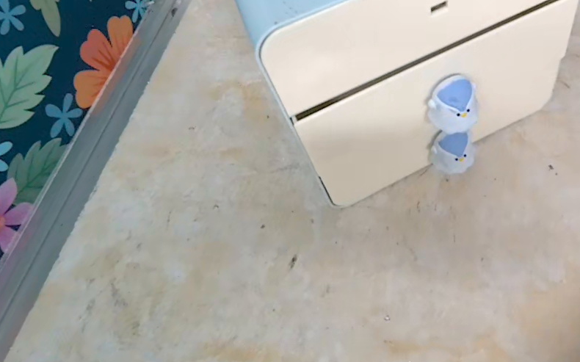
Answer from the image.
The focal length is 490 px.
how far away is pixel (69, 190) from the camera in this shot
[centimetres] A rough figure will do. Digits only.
45
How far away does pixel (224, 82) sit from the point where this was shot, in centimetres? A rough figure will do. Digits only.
43
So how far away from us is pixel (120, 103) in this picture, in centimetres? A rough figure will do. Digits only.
47
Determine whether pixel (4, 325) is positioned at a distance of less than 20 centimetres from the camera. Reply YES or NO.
NO
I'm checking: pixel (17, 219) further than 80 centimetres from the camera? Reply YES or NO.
NO
